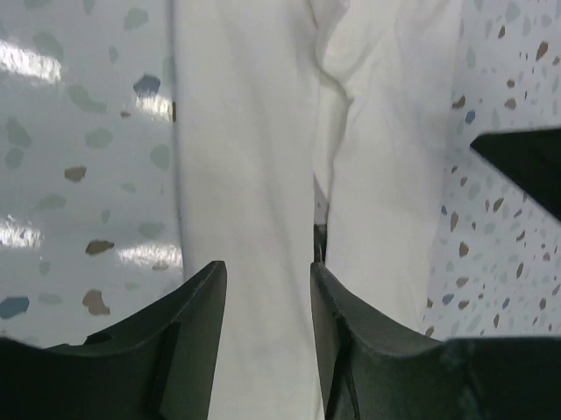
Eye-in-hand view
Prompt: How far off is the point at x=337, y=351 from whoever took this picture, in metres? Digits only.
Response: 0.07

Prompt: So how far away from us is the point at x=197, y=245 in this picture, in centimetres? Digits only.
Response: 23

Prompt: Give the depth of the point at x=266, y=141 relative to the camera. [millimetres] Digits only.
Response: 238

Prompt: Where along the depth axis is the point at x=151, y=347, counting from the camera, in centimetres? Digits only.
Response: 6

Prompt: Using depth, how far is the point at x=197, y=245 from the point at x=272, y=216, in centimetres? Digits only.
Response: 6

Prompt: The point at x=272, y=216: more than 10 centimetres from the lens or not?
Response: Yes

